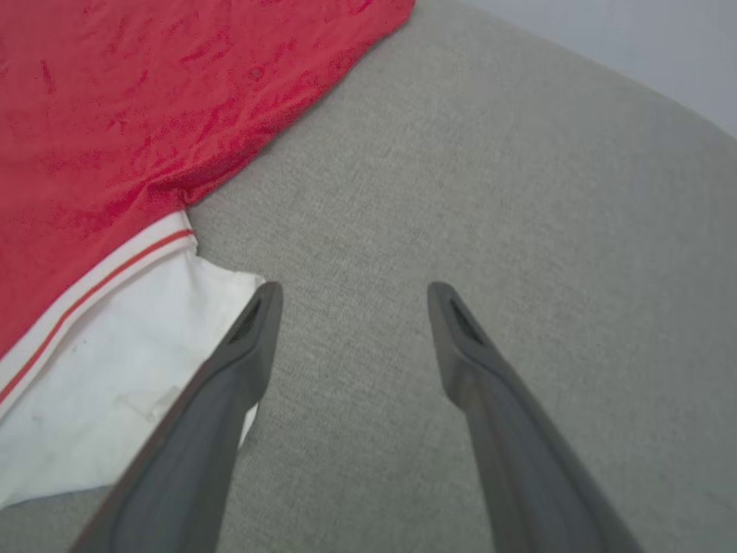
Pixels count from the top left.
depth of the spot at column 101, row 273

16.5 cm

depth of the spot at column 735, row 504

18.7 cm

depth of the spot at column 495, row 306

20.6 cm

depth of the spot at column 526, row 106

28.3 cm

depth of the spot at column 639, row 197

26.8 cm

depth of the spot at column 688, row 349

22.0 cm

